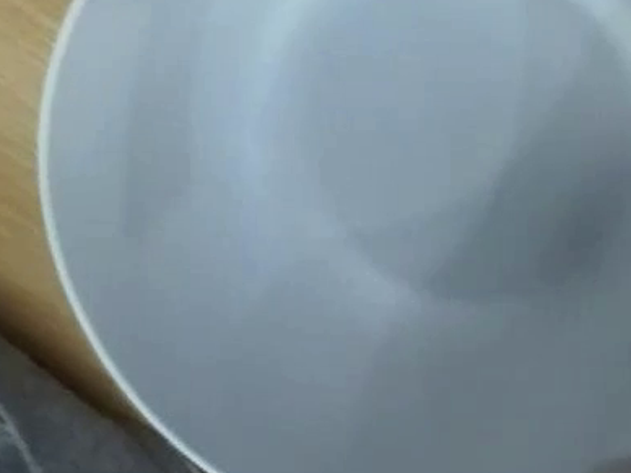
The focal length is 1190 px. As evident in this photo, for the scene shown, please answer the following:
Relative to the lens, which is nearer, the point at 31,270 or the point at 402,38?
the point at 402,38

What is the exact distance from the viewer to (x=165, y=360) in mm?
301

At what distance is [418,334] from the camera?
330 mm

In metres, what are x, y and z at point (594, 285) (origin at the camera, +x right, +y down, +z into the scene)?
(0.075, 0.013, 0.314)

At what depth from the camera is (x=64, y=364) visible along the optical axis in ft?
1.242

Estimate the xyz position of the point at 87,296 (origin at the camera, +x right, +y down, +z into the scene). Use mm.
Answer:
(-51, 14, 289)

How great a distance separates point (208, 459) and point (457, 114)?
0.353ft

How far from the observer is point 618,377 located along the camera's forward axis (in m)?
0.298

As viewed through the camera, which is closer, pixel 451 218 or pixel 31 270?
pixel 451 218

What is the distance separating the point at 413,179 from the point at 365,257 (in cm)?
2.7

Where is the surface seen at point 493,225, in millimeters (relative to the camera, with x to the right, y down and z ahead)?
(48, -3, 320)

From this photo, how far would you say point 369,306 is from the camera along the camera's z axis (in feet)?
1.089

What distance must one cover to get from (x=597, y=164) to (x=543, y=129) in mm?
17

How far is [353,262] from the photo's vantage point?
33.2cm

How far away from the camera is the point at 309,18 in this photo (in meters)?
0.311

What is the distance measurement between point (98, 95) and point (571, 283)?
12.9cm

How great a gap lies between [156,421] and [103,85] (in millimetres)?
80

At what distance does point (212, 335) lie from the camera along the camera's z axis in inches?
12.28

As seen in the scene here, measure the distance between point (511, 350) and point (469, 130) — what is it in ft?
0.200

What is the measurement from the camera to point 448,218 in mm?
323
